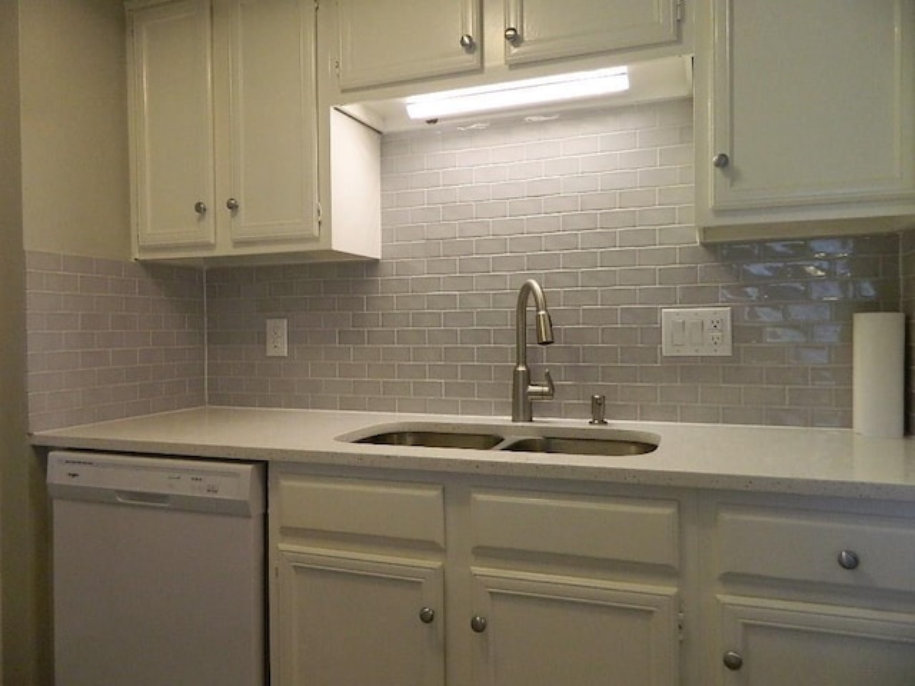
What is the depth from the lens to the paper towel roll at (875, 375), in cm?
161.0
